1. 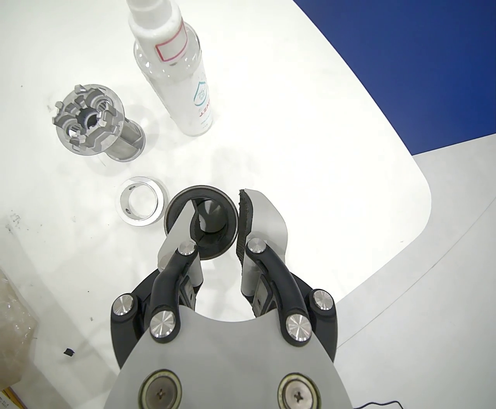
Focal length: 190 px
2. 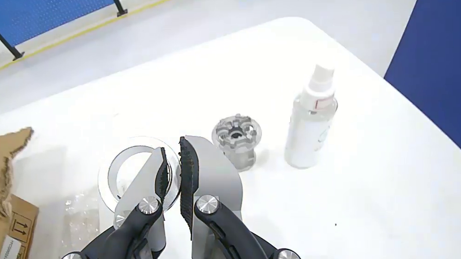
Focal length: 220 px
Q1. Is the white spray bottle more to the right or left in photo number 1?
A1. Left.

